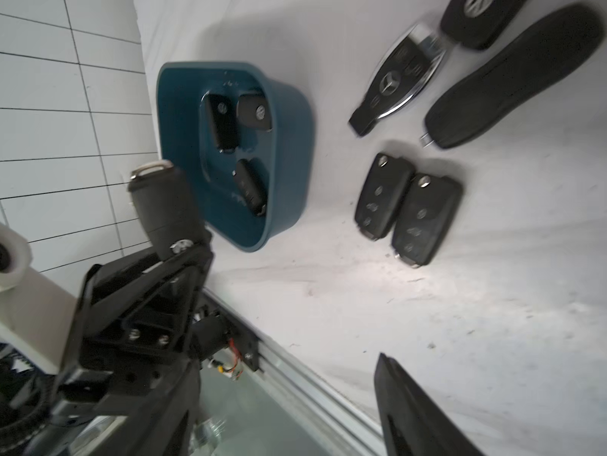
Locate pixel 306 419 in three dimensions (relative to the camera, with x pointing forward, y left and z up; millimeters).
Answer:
(367, -3, -256)

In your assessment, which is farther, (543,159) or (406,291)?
(406,291)

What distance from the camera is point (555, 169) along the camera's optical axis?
0.154 metres

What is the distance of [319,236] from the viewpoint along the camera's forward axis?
0.281m

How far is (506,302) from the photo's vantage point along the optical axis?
18.3 cm

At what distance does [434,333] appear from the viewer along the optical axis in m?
0.220

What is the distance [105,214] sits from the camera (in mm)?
528

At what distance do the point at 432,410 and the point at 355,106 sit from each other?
209 millimetres

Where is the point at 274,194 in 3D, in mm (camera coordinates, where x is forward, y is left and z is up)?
(223, 26, 27)

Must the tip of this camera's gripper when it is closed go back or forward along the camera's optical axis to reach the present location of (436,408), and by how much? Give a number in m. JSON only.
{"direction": "back", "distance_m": 0.022}

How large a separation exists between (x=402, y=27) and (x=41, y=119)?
59.9 cm

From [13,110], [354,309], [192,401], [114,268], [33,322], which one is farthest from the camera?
[13,110]

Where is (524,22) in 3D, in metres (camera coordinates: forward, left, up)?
(0.150, -0.121, 0.105)

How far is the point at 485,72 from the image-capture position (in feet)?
0.492

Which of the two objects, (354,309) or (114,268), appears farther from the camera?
(354,309)

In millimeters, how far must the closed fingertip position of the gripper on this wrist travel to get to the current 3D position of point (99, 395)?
127

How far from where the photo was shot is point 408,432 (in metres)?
0.076

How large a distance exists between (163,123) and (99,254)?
37.1 cm

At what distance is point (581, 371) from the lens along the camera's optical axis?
0.166m

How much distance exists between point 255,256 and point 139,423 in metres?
0.310

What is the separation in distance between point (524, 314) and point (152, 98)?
66.7 cm

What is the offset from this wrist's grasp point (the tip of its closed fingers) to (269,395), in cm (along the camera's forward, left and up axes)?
(33.0, 5.1, -21.0)

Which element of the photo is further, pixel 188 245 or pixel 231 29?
pixel 231 29

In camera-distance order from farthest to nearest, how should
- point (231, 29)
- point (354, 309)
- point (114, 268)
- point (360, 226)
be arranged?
point (231, 29) > point (354, 309) > point (360, 226) > point (114, 268)

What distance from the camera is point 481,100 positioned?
153 millimetres

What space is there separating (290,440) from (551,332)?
1.289ft

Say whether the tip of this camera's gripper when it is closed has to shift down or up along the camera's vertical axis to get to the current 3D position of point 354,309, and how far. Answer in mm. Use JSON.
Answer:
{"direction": "down", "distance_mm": 28}
